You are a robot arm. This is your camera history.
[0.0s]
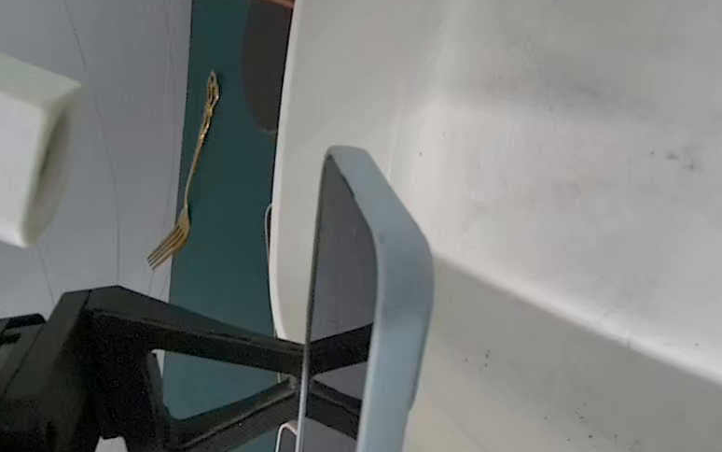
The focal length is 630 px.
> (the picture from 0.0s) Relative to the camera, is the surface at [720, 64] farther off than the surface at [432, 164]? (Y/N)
N
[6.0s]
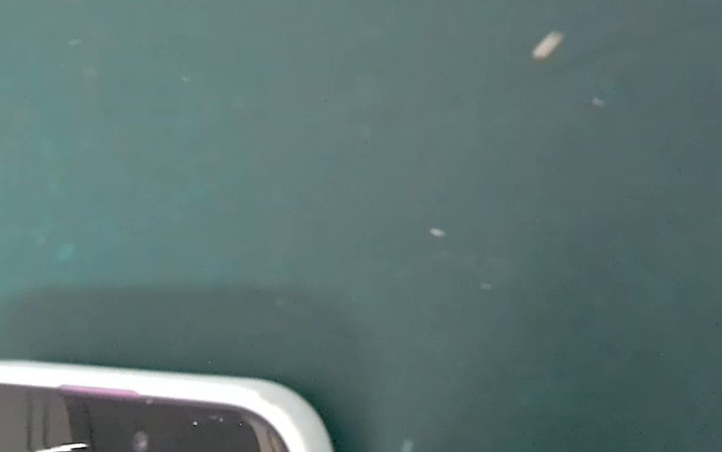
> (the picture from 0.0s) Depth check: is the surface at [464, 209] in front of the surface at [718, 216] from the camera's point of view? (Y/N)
N
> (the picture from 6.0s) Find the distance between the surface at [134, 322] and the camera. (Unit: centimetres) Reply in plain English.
The surface at [134, 322] is at a depth of 11.3 centimetres.
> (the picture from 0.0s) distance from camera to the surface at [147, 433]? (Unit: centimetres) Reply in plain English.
Seen from the camera, the surface at [147, 433] lies at a depth of 20.3 centimetres.
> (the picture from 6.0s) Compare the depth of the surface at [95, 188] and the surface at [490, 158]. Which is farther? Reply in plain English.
Checking the surface at [95, 188] against the surface at [490, 158], the farther from the camera turns out to be the surface at [95, 188].
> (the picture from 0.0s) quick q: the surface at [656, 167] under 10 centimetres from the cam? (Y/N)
N
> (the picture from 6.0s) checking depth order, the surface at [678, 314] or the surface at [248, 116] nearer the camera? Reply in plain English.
Between the surface at [678, 314] and the surface at [248, 116], the one more in the foreground is the surface at [678, 314].
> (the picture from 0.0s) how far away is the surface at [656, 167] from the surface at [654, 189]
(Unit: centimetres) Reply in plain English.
The surface at [654, 189] and the surface at [656, 167] sit about 0.8 centimetres from each other.
